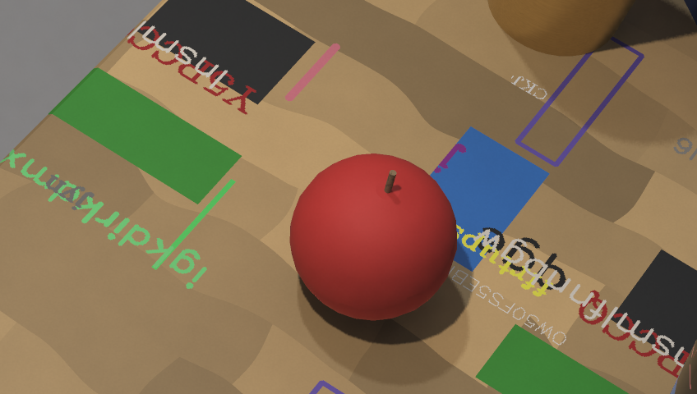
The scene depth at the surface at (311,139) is 99.4 centimetres.
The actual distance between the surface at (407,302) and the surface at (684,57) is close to 19.9 centimetres.
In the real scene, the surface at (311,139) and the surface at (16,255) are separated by 12.7 centimetres, point to point.
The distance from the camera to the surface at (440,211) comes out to 92.1 centimetres.
